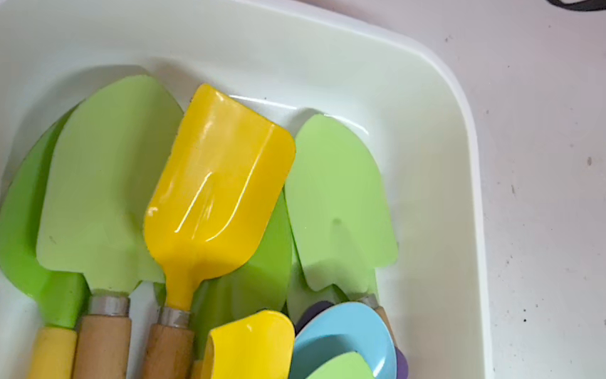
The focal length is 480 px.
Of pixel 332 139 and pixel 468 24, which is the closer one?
pixel 332 139

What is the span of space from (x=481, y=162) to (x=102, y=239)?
0.279m

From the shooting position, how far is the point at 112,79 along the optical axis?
238 mm

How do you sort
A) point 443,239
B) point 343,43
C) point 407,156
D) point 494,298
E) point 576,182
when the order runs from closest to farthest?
point 343,43
point 443,239
point 407,156
point 494,298
point 576,182

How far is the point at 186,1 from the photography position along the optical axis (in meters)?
0.204

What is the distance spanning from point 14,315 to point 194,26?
14.6 cm

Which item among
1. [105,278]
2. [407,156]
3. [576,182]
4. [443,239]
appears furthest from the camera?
[576,182]

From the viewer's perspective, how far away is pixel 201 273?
0.786 feet

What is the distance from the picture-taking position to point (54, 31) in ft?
0.668

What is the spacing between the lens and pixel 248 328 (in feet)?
0.690

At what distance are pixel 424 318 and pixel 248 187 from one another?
129 mm

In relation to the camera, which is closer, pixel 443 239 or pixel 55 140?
pixel 55 140

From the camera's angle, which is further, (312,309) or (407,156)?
(407,156)

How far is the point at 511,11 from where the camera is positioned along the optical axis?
16.31 inches

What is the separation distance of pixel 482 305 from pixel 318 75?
0.483ft

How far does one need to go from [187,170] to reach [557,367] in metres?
0.331

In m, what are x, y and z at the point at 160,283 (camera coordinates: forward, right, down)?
(0.236, -0.072, 0.045)

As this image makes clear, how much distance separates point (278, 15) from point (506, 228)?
0.824ft

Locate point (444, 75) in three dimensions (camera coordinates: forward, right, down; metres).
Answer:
(0.268, 0.077, -0.058)

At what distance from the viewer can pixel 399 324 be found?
298 millimetres

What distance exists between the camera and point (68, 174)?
21.1cm

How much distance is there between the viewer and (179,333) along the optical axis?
222mm

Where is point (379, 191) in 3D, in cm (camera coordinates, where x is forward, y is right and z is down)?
(30.4, 4.8, 0.2)
